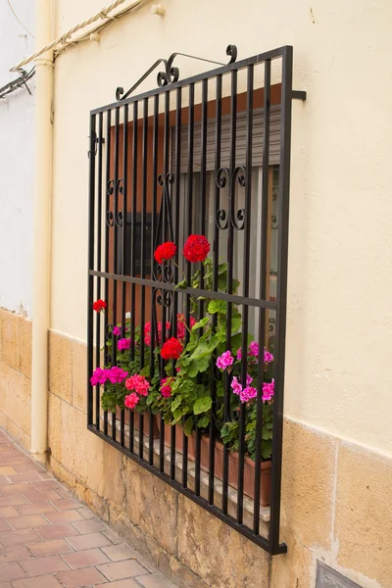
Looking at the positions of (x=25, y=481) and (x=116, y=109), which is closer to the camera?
(x=116, y=109)

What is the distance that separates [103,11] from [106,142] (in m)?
0.78

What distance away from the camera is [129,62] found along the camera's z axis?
447 cm

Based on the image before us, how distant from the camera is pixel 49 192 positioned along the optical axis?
563cm

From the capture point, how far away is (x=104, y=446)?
487cm

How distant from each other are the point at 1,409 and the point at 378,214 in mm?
5021

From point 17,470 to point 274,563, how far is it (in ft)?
10.0

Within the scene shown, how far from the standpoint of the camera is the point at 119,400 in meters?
4.34

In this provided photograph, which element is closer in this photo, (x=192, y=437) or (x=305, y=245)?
(x=305, y=245)

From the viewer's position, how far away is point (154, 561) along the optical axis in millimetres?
4223

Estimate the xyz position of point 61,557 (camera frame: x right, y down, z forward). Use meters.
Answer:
(-0.72, 1.40, 4.34)

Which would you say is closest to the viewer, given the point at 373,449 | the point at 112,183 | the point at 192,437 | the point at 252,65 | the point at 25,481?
the point at 373,449

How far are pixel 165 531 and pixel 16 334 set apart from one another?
276cm

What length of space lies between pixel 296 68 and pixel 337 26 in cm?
26

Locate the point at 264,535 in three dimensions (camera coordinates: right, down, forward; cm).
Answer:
(27, 95, 321)

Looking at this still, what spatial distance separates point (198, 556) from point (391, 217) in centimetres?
199

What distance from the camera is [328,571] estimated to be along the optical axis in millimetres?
2922

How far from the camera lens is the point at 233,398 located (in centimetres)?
352

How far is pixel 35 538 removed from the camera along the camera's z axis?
459cm

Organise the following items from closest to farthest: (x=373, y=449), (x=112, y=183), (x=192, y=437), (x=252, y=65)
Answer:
1. (x=373, y=449)
2. (x=252, y=65)
3. (x=192, y=437)
4. (x=112, y=183)

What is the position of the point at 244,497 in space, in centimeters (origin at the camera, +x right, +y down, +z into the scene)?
(20, 85, 341)

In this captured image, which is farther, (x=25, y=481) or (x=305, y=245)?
(x=25, y=481)

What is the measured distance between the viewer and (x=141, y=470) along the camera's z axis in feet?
14.4
